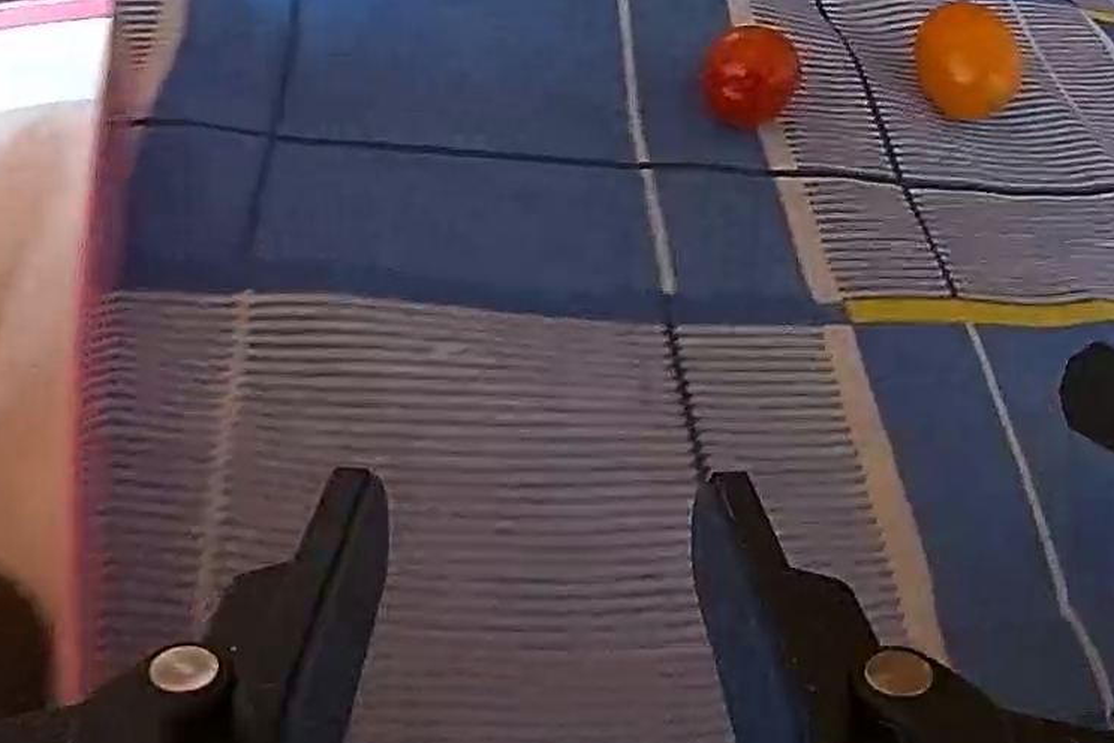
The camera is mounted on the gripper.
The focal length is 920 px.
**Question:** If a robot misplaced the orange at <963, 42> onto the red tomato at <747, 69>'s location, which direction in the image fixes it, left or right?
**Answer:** right

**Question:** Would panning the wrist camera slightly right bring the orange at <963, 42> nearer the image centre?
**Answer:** yes

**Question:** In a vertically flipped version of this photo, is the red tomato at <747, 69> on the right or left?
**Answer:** right

